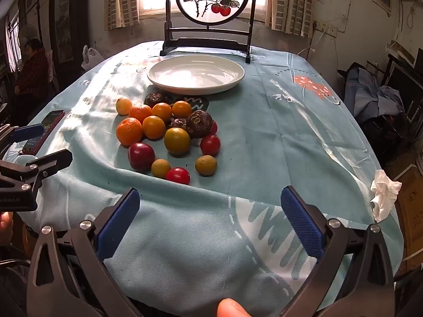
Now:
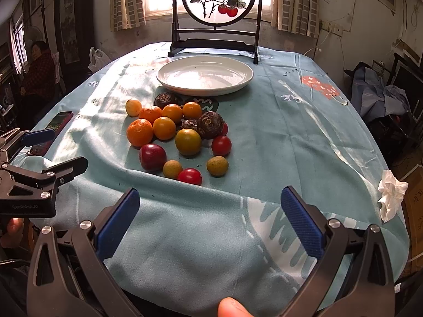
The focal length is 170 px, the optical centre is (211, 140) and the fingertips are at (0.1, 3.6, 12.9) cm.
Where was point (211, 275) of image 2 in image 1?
[199, 275]
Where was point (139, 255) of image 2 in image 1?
[128, 255]
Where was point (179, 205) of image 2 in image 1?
[167, 205]
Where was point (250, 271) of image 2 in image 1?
[239, 272]
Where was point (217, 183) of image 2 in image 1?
[206, 182]
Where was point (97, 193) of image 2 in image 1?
[86, 192]
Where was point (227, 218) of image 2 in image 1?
[215, 218]
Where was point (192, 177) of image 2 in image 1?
[180, 177]
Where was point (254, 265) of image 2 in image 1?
[242, 266]
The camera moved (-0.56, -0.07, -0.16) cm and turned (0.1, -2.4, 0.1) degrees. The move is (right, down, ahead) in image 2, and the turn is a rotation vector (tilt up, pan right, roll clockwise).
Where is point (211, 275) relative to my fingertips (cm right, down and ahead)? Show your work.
Same point in image 1: (199, 275)
Lens distortion: too large to triangulate
Estimated depth ≈ 11.9 cm
Right of the camera ≈ 0.0 cm
Down from the camera ≈ 12.5 cm
From the fingertips = (right, down, depth) - fingertips = (0.0, 12.5, 11.9) - (0.1, 3.6, 12.9) = (-0.1, 8.9, -1.0) cm
Between the fingers? no
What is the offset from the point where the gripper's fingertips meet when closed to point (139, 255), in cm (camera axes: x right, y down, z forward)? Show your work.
Same point in image 1: (128, 255)
Lens distortion: too large to triangulate
Estimated depth ≈ 13.1 cm
Right of the camera ≈ -7.3 cm
Down from the camera ≈ 11.7 cm
From the fingertips = (right, down, depth) - fingertips = (-7.3, 11.7, 13.1) - (0.1, 3.6, 12.9) = (-7.4, 8.1, 0.2) cm
Between the fingers? no
